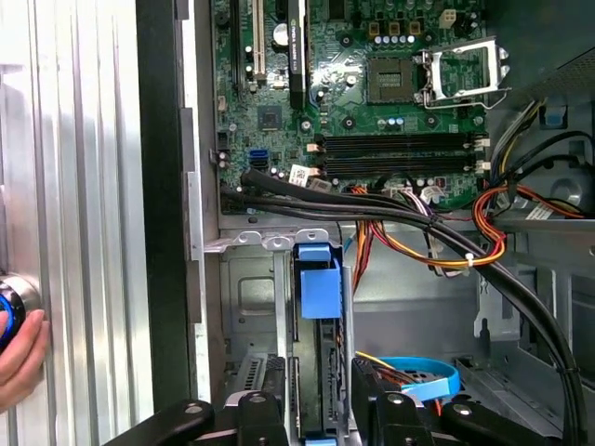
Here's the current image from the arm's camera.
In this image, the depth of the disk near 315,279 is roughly 19 centimetres.
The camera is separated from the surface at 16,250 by 35 centimetres.
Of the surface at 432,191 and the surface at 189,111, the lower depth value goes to the surface at 189,111.
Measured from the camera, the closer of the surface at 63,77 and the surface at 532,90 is the surface at 532,90.
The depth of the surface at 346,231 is 29 centimetres.
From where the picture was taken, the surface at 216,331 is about 31 centimetres away.
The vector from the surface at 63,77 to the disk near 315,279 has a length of 33 centimetres.
